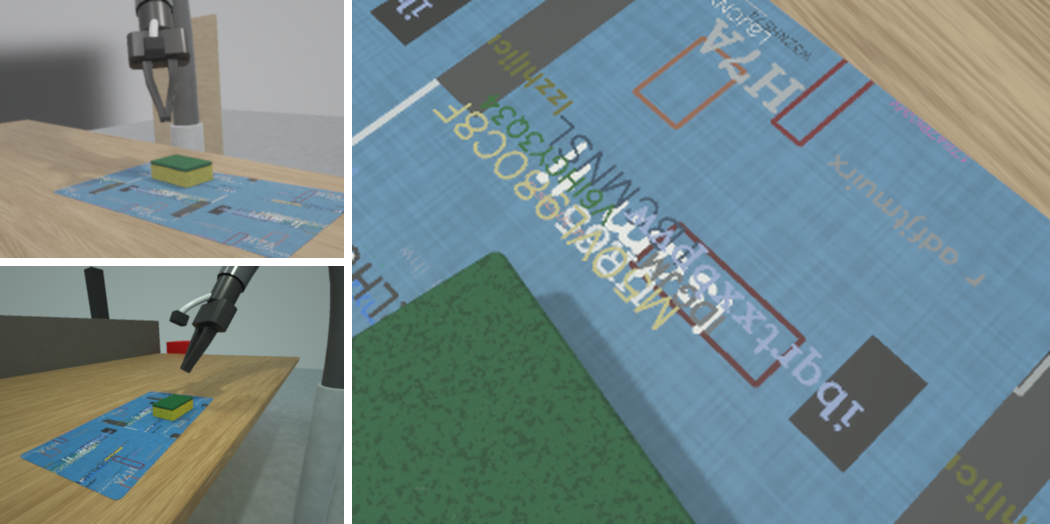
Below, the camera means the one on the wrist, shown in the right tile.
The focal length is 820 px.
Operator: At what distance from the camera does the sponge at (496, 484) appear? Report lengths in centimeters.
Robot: About 16.2 cm
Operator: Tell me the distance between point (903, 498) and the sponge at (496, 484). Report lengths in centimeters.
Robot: About 9.7 cm
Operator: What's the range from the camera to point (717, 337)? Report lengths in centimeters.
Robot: About 21.2 cm
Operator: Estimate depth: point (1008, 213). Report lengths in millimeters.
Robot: About 233 mm
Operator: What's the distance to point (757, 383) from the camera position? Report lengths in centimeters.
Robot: About 20.8 cm
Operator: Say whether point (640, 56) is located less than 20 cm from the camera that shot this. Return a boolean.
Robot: False
